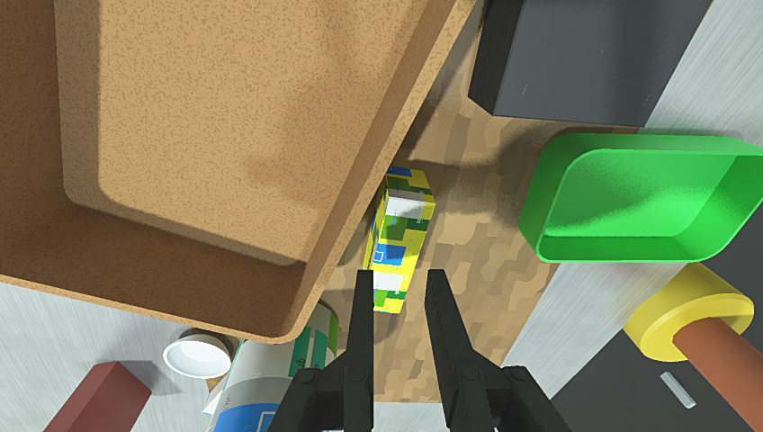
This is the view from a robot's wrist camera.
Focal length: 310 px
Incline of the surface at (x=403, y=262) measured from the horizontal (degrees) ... 0
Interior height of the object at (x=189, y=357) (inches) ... 0.4
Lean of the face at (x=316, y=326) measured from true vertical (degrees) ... 0
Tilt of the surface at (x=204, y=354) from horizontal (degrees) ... 0
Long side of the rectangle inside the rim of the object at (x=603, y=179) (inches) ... 5.0
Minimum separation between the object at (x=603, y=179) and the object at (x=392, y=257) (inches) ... 2.8
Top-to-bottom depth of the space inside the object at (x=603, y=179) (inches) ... 1.0
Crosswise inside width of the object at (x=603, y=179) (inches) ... 2.9
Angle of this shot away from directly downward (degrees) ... 33
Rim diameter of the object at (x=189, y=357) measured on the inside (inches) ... 1.9
